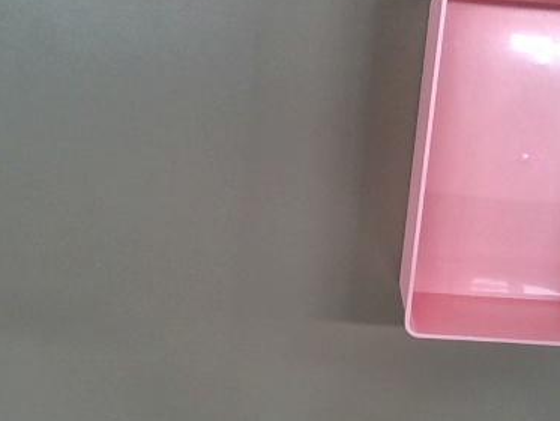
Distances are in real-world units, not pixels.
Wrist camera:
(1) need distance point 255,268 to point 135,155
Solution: 16.8 centimeters
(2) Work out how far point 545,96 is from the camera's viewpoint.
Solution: 56.8 centimeters
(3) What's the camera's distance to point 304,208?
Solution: 60.3 centimeters
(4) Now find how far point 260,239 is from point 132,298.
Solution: 15.3 centimeters
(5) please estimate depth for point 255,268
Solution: 61.7 centimeters
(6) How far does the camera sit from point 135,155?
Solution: 60.1 centimeters
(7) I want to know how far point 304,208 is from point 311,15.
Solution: 18.7 centimeters
